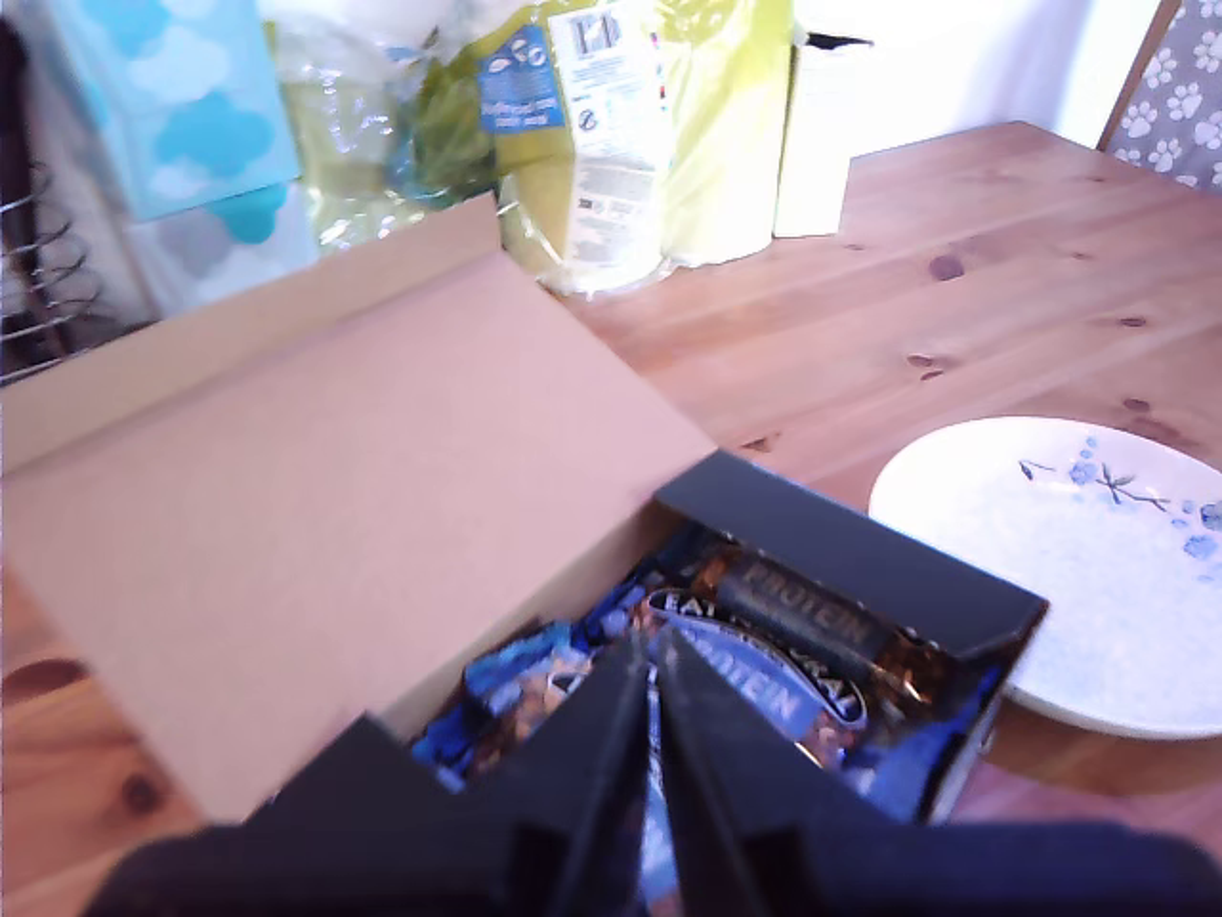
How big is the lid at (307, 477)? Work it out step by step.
Real size ~ 22.0 cm
Edge pixels: (84, 651), (545, 294)
Size in pixels = sqrt((545 - 84)**2 + (651 - 294)**2) = 583 px
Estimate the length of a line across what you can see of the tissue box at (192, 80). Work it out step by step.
Real size ~ 10.8 cm
Edge pixels: (69, 115), (269, 59)
Size in pixels = sqrt((269 - 69)**2 + (115 - 59)**2) = 208 px
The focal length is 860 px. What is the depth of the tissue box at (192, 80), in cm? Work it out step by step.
Depth = focal length * real size / size in pixels = 860 * 10.8 / 208 = 44.7 cm
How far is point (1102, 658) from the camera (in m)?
0.378
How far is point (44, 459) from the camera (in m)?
0.277
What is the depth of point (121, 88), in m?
0.436
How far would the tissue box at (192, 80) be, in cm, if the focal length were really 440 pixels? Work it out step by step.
Depth = focal length * real size / size in pixels = 440 * 10.8 / 208 = 22.8 cm
